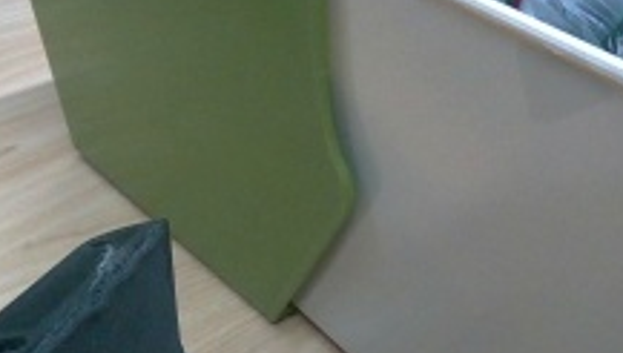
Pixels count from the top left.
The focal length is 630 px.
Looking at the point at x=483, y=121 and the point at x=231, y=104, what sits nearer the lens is the point at x=483, y=121.
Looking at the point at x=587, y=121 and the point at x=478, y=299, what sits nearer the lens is the point at x=587, y=121.
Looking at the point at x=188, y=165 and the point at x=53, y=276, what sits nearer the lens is the point at x=53, y=276.
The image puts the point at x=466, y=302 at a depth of 11 centimeters.
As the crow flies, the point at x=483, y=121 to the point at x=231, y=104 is 7 centimeters.
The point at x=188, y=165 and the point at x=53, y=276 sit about 10 centimeters from each other.
